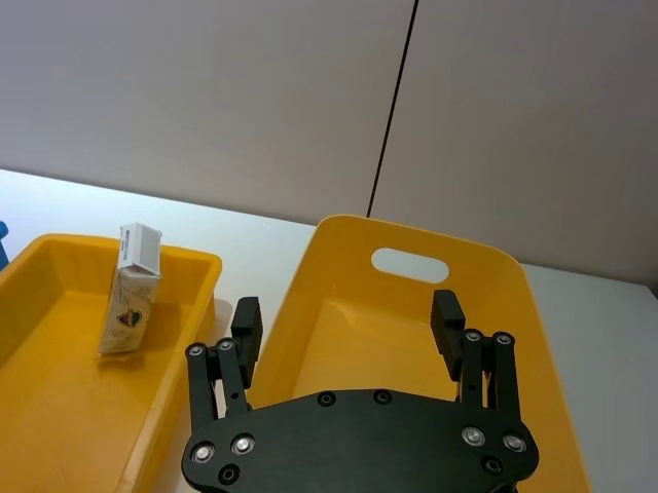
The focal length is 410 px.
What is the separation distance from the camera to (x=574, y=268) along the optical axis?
1.875 ft

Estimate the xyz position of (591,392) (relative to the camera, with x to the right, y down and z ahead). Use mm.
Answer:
(282, 159, 432)

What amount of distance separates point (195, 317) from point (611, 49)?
0.46 m

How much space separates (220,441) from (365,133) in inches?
17.02

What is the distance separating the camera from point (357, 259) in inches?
16.90

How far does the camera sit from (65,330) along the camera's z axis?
38.9cm

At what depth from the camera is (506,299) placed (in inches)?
15.52

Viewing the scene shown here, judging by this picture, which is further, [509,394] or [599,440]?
[599,440]

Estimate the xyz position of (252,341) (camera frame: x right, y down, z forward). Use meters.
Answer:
(-0.031, 0.038, 0.161)

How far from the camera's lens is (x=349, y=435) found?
0.11 m

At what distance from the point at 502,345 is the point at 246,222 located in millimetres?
457

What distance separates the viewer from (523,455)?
0.341 ft

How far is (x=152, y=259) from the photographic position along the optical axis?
1.109 feet

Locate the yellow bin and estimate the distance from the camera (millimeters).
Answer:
(531,309), 350 millimeters

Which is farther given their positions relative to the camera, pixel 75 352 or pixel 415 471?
pixel 75 352

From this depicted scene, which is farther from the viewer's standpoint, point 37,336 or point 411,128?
point 411,128

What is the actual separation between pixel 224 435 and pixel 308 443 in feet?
0.08

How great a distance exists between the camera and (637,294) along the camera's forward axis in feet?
1.87
